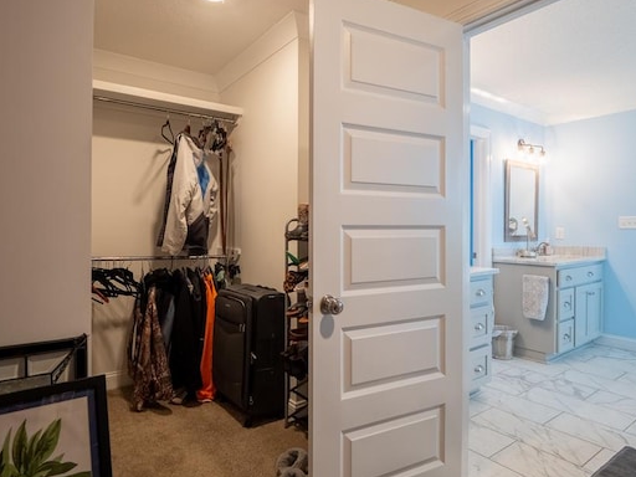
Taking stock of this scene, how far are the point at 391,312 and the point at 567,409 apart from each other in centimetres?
215

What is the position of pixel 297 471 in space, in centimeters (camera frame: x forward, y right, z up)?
(176, -10, -106)

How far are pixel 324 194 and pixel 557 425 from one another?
2.36 meters

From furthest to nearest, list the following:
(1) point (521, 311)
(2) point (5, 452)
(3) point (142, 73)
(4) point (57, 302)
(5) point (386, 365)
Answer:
(1) point (521, 311) > (3) point (142, 73) > (5) point (386, 365) > (4) point (57, 302) > (2) point (5, 452)

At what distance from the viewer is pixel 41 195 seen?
3.38 feet

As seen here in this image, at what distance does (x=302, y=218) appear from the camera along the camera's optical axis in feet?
7.12

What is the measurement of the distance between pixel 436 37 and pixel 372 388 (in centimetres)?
143

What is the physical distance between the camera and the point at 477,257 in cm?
397

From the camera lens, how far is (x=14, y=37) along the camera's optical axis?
0.99 m

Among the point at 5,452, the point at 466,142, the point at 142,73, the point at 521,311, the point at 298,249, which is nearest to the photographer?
the point at 5,452

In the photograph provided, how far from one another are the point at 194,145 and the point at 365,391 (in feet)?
6.94

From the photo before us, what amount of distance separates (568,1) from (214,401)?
10.9ft

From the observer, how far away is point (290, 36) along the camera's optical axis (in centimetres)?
243

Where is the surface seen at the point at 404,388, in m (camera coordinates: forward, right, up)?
(1.54, 0.33, -0.58)

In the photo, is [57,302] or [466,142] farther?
[466,142]

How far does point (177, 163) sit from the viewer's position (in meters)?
2.69

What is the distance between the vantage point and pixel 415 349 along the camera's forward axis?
158 cm

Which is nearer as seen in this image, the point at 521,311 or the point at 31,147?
the point at 31,147

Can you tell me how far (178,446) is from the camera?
211 centimetres

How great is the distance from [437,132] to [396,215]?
16.5 inches

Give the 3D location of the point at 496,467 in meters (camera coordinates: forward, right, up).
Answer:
(2.09, 0.92, -1.19)

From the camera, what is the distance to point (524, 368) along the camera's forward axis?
3.65 meters

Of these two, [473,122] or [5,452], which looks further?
[473,122]
